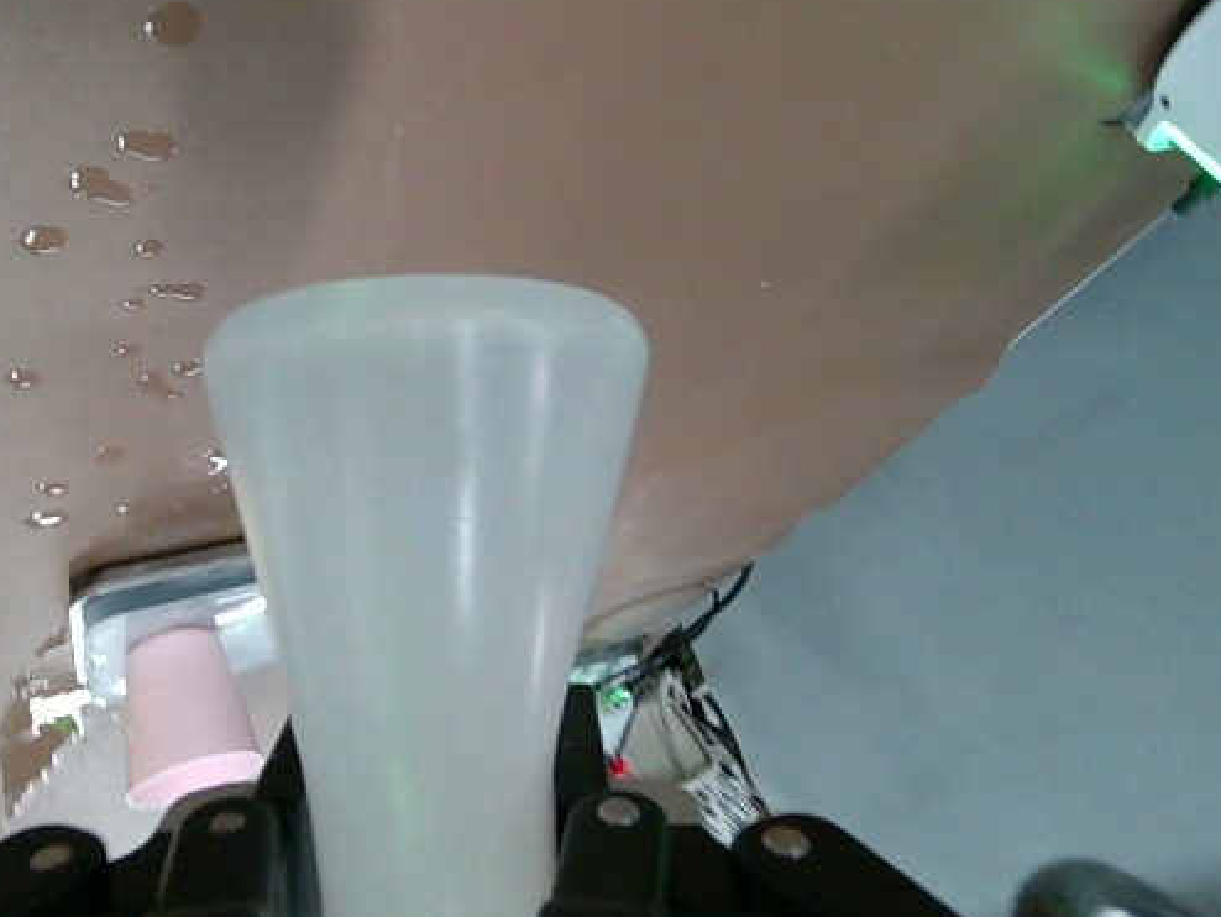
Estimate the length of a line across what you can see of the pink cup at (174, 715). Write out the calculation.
Real size ~ 6.1 cm
Opposite edges: (129, 729), (238, 697)
Size in the image = sqrt((238 - 129)**2 + (729 - 697)**2) = 114 px
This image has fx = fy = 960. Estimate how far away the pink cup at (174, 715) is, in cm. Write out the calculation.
Distance = focal length * real size / size in the image = 960 * 6.1 / 114 = 51.4 cm
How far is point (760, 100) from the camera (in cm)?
42.2
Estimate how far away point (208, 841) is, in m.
0.112
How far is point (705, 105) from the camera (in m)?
0.411
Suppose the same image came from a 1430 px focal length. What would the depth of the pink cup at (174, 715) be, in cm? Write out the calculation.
Distance = focal length * real size / size in the image = 1430 * 6.1 / 114 = 76.5 cm
